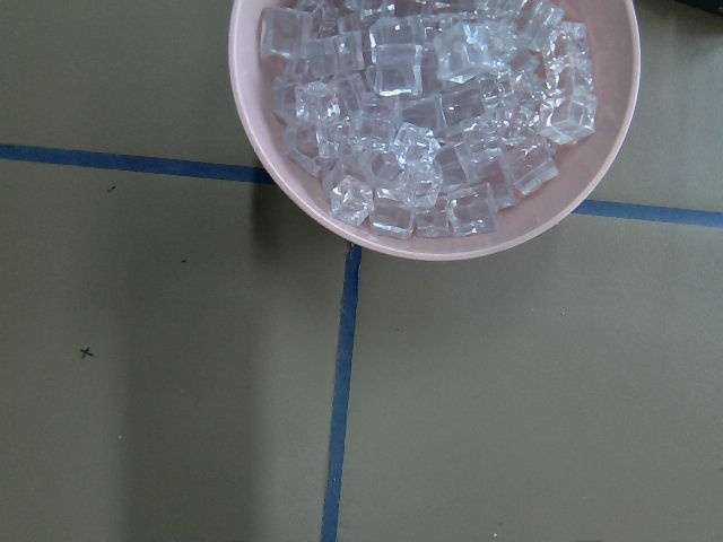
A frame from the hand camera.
3D dist point [598, 132] to point [223, 426]:
28.7 centimeters.
depth reading for point [329, 419]:
34.7 centimeters.
estimated depth of point [601, 507]:
35.7 centimeters.
